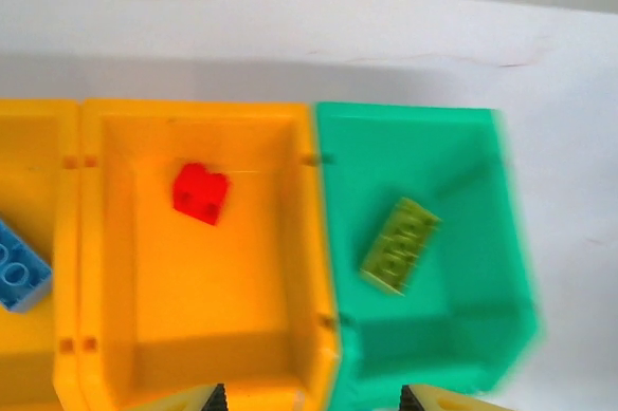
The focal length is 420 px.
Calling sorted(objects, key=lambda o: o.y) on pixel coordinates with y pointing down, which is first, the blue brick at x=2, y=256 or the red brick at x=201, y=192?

the red brick

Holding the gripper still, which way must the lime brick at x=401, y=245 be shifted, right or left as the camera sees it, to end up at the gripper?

left

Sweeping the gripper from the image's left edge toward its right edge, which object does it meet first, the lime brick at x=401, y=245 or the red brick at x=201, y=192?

the red brick

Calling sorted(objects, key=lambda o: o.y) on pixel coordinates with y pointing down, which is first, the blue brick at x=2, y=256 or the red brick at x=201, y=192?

the red brick

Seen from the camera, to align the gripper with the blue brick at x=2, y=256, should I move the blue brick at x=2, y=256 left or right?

right

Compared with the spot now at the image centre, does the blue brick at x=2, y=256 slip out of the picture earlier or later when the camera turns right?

earlier

